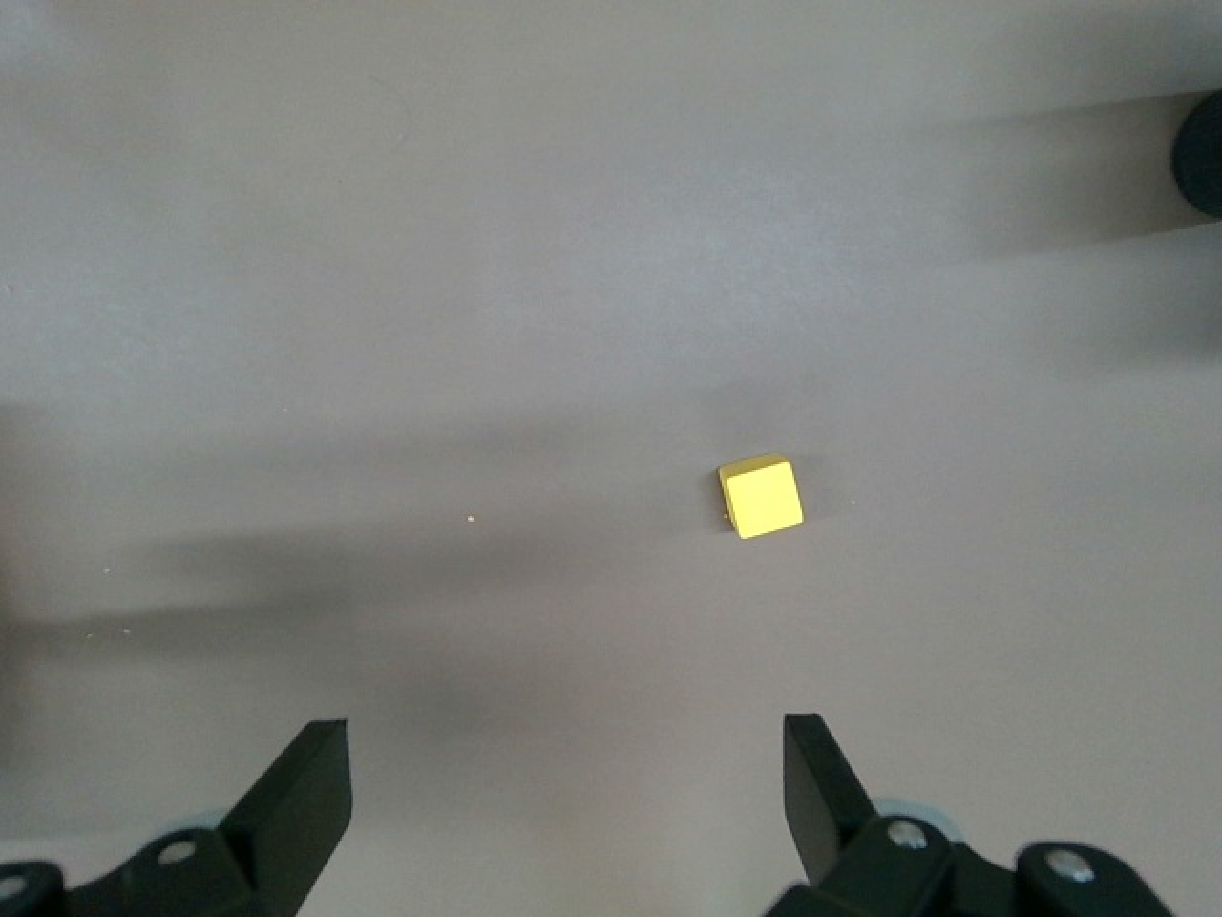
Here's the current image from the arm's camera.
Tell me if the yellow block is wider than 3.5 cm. yes
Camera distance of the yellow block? 55.3 cm
